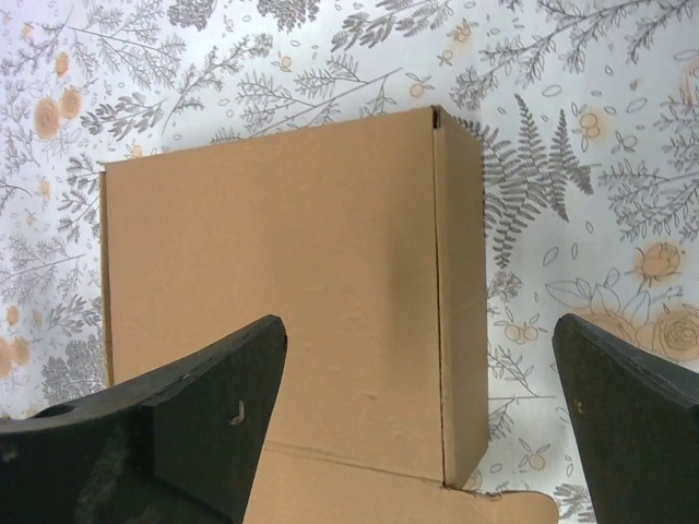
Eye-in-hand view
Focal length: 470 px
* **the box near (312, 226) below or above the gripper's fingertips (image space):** above
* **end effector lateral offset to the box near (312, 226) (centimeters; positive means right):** -5.8
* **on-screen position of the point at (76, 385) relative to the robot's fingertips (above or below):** below
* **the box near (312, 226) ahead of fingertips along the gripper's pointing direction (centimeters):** 9.7
